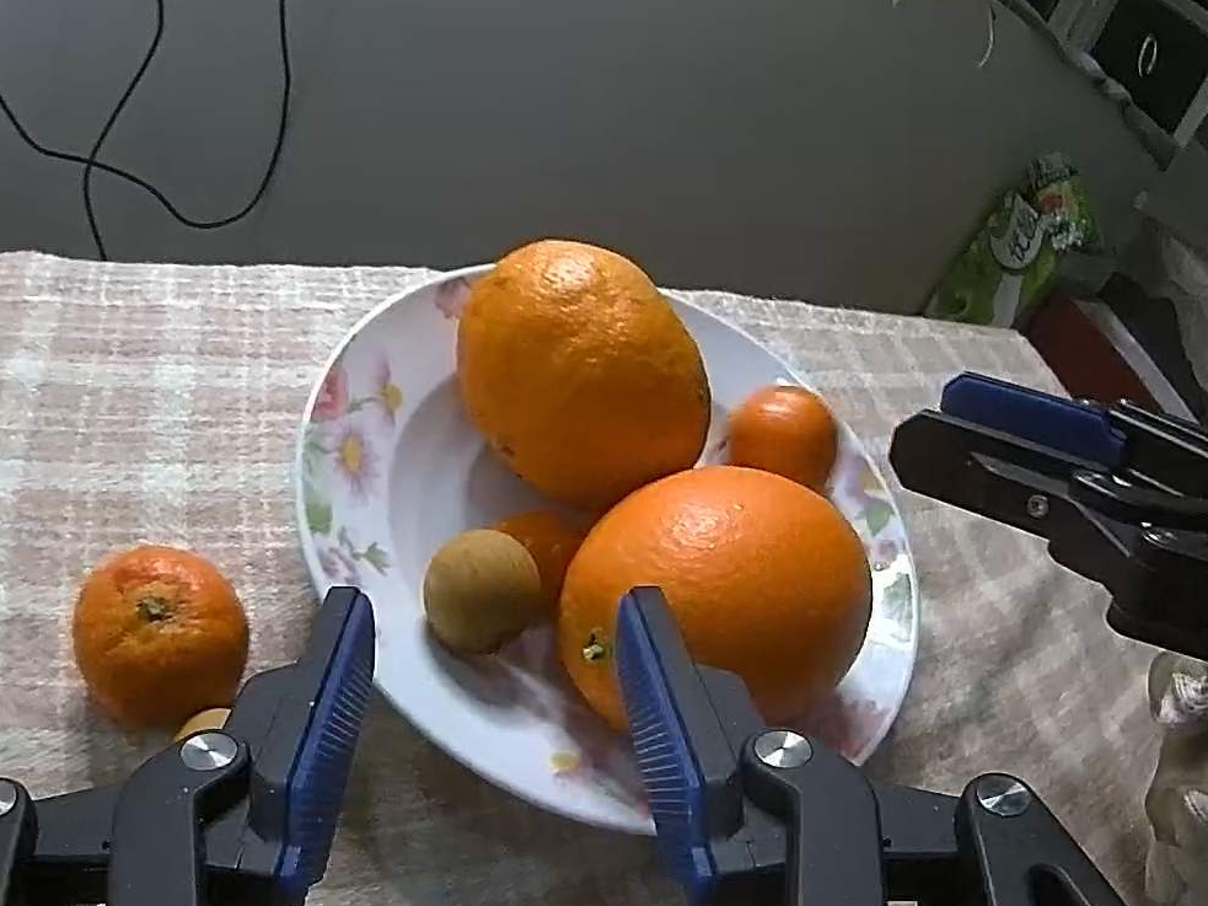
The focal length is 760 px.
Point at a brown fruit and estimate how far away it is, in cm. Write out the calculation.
Position in the image: (479, 591)
Opposite edges: (430, 625), (530, 554)
Apparent size = √((530 - 430)² + (625 - 554)²) = 123 px
Actual size ≈ 2.7 cm
Distance from the camera = focal length · actual size / apparent size = 760 · 2.7 / 123 = 16.7 cm
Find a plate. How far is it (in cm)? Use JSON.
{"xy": [397, 468], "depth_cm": 19.3}
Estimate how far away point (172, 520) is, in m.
0.185
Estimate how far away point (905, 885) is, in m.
0.061
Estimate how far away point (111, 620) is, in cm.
13.3
